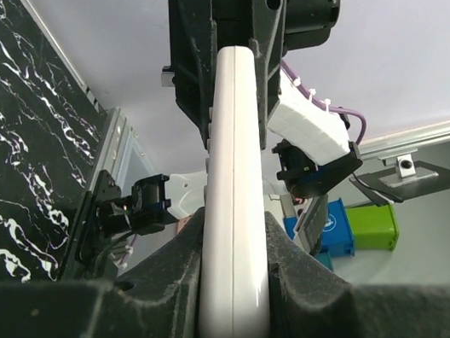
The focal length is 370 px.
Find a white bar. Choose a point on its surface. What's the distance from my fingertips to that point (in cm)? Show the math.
Where the fingertips would meet: pixel (235, 213), depth ~ 14.9 cm
White bar: pixel (233, 314), depth ~ 8.0 cm
Ahead = object depth - fingertip depth = 8.0 - 14.9 = -6.9 cm
Right of the fingertips ~ 0.1 cm
Down from the fingertips ~ 1.4 cm
Total distance = sqrt(ahead**2 + right**2 + down**2) = sqrt((-6.9)**2 + 0.1**2 + 1.4**2) = 7.0 cm
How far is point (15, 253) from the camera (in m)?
0.45
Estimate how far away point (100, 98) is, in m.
0.81
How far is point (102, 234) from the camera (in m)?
0.63
